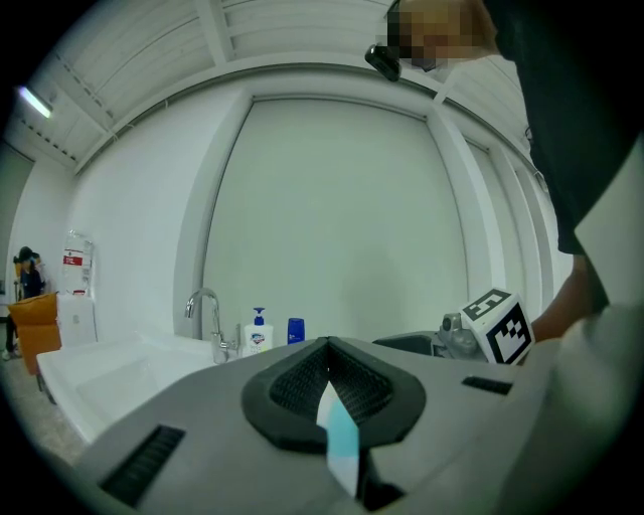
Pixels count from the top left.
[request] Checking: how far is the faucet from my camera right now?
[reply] Roughly 40.8 cm.
